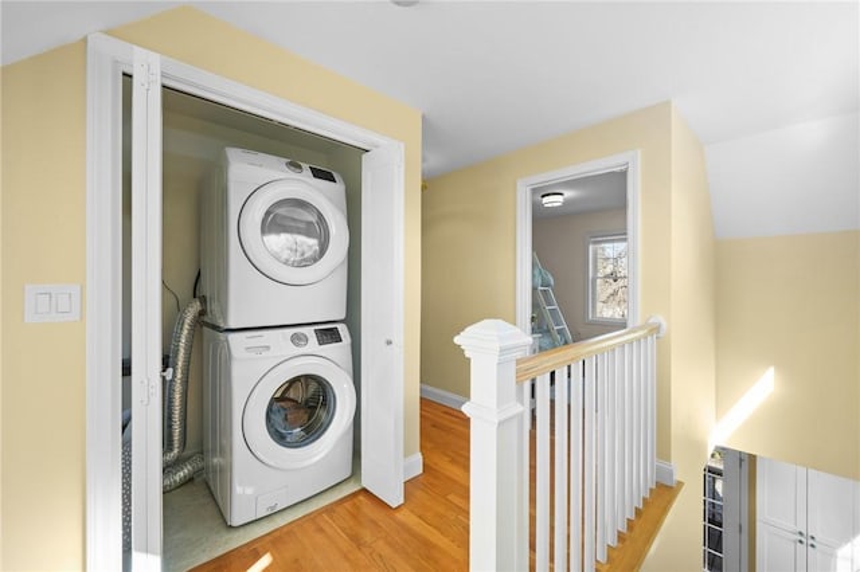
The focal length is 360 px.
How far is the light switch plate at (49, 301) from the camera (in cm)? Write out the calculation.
Endpoints: (24, 303), (81, 303)
True size: about 17.2 cm
Size in pixels = 81 - 24 = 57 px
Distance = focal length * true size / size in pixels = 360 * 17.2 / 57 = 108.6 cm
